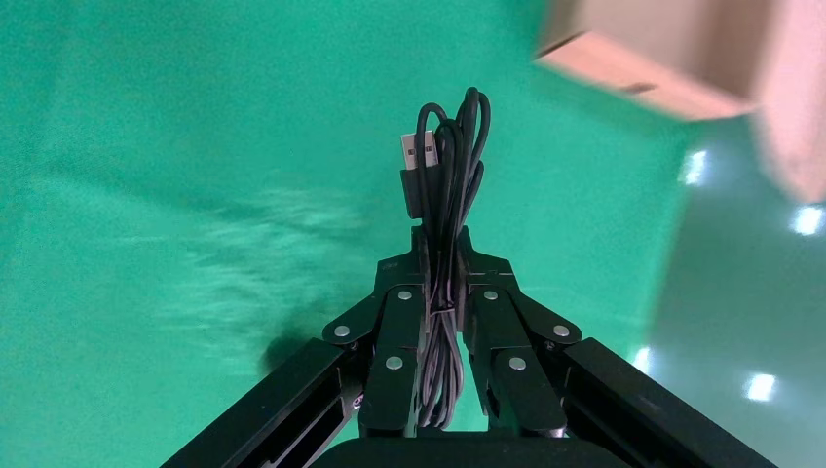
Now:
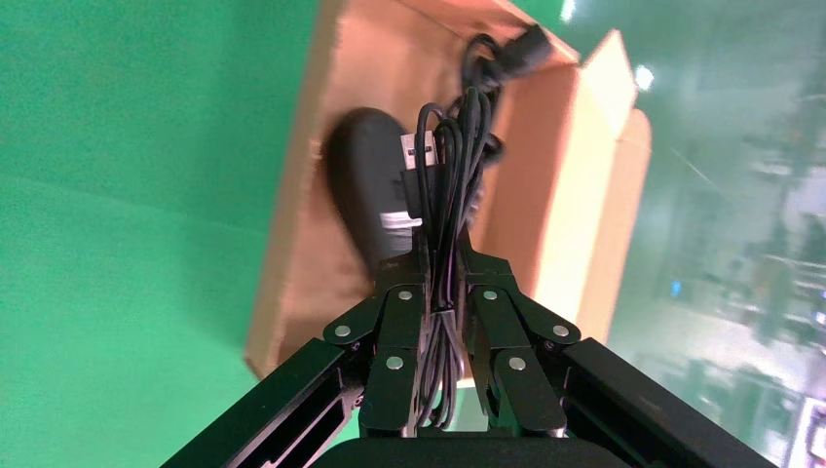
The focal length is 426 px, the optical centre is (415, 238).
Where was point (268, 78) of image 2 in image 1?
out of view
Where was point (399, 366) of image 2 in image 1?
on the gripper
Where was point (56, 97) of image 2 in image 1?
out of view
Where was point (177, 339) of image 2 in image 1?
[500, 29]
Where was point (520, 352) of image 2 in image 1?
on the gripper
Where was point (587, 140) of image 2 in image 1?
out of view
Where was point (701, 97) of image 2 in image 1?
out of view
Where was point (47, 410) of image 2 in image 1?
[435, 53]
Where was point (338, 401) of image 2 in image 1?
on the gripper
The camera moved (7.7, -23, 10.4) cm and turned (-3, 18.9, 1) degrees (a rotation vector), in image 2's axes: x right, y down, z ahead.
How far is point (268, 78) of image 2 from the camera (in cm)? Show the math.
Match in image 1: out of view, so can't triangulate
Estimated depth ≈ 22.3 cm
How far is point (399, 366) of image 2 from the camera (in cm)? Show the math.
Match in image 1: it moves with the camera, so can't triangulate
Estimated depth ≈ 8.6 cm
